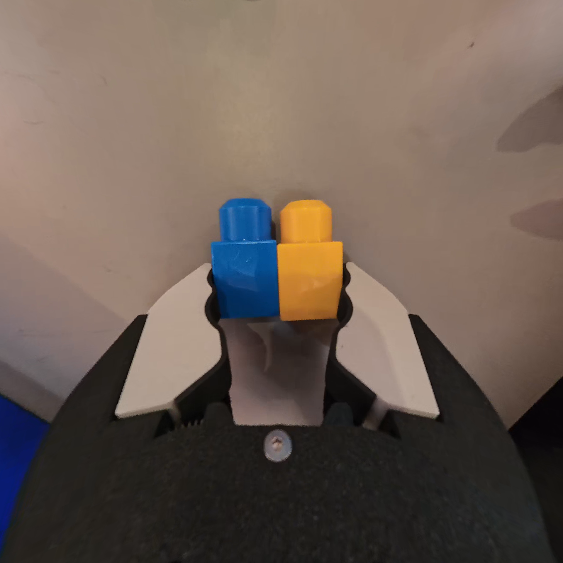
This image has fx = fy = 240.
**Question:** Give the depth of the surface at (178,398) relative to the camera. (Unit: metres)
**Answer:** 0.062 m

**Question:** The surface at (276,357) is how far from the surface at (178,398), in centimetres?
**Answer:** 9.9 cm

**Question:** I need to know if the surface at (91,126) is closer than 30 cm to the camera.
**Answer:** Yes

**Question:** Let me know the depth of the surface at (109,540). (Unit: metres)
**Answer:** 0.038 m

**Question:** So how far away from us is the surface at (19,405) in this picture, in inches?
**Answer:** 6.2 in

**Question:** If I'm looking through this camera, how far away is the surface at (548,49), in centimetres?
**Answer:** 12.5 cm

